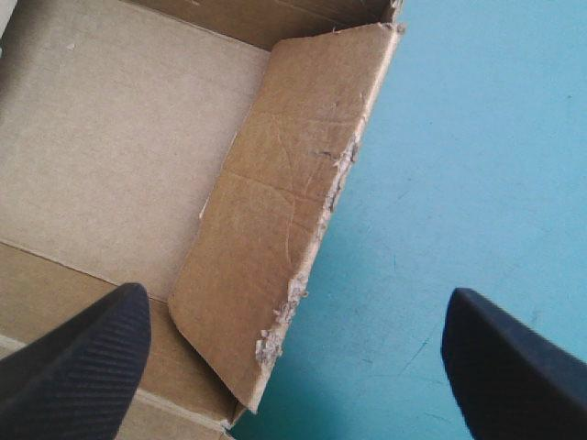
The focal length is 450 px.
How far apart sideways are the gripper tips and the box seen at (178, 156), and in what direction?
Left 3.0 inches.
Question for the scene: gripper goes 10 inches ahead in its facing direction — is the box seen at (178, 156) still beyond it? Reply YES or NO.
NO.
